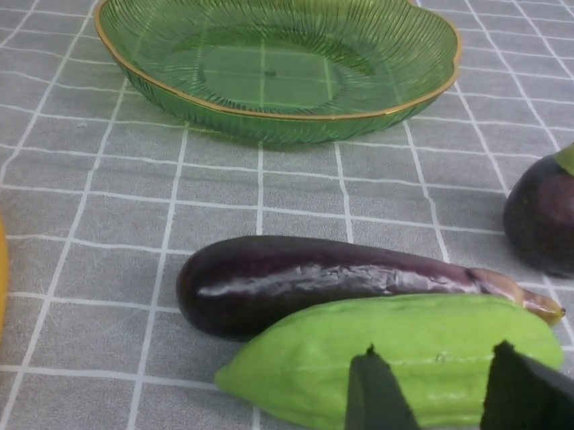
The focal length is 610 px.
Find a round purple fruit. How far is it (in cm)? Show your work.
Location: (567, 216)
Edges: (560, 150), (560, 277)
Apparent span = 277 - 150 = 127 px
Physical span ~ 6.2 cm
Depth = focal length * physical span / apparent span = 610 * 6.2 / 127 = 29.8 cm
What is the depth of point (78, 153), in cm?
36.8
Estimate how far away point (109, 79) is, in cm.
43.5
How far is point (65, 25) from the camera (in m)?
0.49
